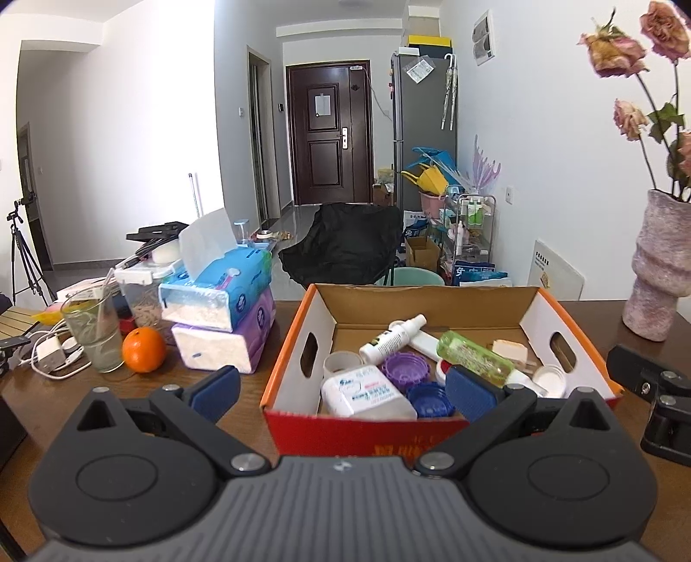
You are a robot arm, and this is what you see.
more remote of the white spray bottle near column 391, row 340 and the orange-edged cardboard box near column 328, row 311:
The orange-edged cardboard box
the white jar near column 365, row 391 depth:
0.28 m
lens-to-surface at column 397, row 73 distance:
2.26 m
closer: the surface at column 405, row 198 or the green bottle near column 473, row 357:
The green bottle near column 473, row 357
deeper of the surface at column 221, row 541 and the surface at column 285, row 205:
The surface at column 285, row 205
